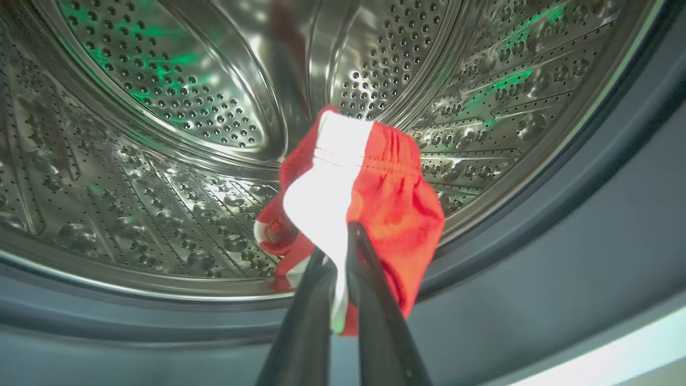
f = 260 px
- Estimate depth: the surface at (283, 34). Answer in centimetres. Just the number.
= 29.1
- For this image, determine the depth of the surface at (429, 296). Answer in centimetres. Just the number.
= 16.2
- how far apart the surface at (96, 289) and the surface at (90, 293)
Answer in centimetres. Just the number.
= 0.5
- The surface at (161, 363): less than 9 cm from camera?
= no
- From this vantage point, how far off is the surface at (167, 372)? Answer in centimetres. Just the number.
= 14.4
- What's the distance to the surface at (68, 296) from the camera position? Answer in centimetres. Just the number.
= 14.0
